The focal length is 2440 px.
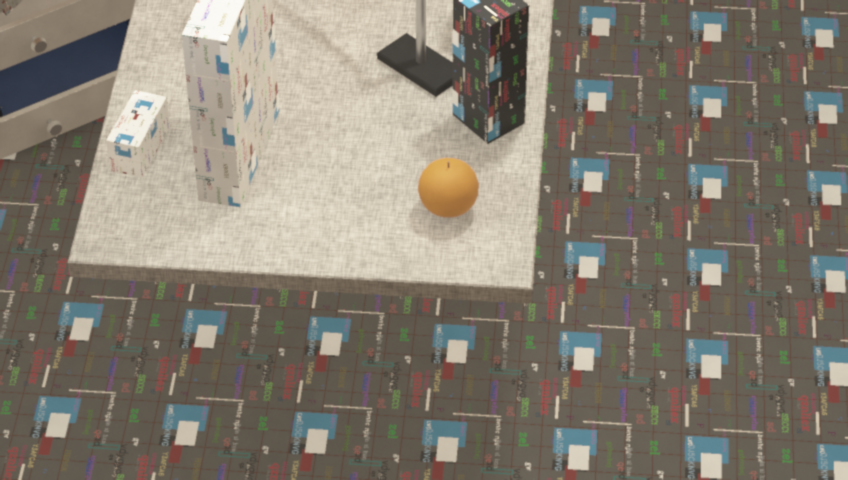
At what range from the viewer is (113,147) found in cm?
318.3

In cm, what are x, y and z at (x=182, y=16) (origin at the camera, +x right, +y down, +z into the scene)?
(-33.9, -31.4, 343.5)

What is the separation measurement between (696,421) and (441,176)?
987mm

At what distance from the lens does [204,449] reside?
12.751 feet

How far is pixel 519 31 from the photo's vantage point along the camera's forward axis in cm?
314.8

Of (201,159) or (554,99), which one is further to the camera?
(554,99)

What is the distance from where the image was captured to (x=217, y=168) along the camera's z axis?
3.126 meters

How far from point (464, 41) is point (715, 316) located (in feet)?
3.540

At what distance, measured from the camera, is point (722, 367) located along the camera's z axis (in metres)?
4.002

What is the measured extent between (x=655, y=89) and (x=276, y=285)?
1540mm

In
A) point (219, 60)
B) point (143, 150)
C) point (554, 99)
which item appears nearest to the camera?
point (219, 60)

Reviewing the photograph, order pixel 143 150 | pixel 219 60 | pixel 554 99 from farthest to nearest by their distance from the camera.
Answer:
pixel 554 99, pixel 143 150, pixel 219 60

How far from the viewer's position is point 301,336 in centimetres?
405.4

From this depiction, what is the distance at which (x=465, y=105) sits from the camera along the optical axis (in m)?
3.249

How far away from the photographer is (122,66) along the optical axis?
132.37 inches

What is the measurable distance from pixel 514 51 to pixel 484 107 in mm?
91

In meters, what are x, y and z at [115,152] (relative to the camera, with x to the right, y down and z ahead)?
(-0.402, -0.114, 3.189)

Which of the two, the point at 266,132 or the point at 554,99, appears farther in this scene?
the point at 554,99

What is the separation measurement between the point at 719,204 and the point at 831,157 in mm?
240

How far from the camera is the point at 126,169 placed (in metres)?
3.206

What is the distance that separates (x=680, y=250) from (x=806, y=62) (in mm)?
553

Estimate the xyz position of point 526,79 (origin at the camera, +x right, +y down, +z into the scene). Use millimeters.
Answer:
(135, -211, 3220)
